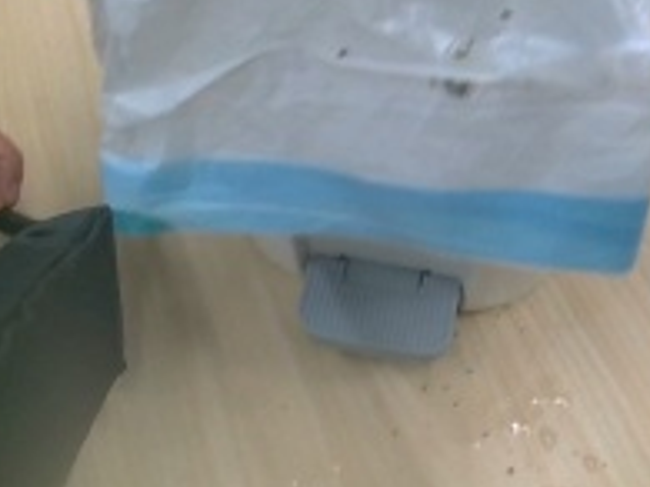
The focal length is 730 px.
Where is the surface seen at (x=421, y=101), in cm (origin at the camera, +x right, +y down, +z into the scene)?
(2.1, -3.1, 15.5)

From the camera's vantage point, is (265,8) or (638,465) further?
(638,465)

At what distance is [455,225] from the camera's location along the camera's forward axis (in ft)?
0.555

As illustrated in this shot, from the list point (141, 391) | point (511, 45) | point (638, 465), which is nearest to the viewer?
point (511, 45)

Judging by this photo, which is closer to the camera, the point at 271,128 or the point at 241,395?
the point at 271,128

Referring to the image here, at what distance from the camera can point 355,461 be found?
0.315 metres

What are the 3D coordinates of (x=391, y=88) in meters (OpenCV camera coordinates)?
(0.015, -0.034, 0.157)

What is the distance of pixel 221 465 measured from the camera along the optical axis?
318 mm

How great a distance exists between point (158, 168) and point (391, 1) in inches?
3.19

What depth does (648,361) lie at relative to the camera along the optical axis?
0.325 meters

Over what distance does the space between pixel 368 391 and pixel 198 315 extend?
90 mm

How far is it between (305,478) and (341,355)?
57 millimetres

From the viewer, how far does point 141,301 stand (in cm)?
36.0

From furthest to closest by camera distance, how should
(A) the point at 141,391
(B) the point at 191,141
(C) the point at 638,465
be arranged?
1. (A) the point at 141,391
2. (C) the point at 638,465
3. (B) the point at 191,141

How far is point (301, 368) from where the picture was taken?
0.337 metres

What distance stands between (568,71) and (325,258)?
7.90 inches

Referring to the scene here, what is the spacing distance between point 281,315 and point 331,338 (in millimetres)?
47

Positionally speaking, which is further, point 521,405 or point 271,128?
point 521,405

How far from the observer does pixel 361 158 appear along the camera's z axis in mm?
173

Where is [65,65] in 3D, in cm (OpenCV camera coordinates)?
(-16.1, -11.1, 44.5)

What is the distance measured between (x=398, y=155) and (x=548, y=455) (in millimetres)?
197

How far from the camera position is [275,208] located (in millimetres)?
193

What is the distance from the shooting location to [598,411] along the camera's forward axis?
0.316 metres
